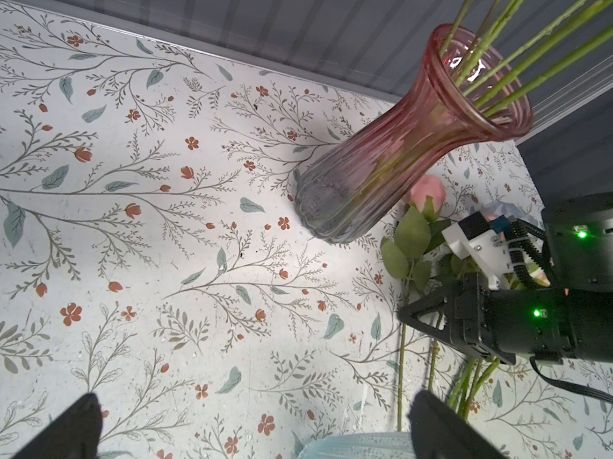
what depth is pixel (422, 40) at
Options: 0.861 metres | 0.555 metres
0.555 metres
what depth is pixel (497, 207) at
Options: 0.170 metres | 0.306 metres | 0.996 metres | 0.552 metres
0.552 metres
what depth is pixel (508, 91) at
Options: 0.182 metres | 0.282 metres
0.282 metres
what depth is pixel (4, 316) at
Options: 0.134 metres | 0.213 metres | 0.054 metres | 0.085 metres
0.213 metres
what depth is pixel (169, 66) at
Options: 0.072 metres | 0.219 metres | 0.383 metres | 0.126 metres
0.383 metres
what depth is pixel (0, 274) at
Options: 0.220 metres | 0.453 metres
0.220 metres
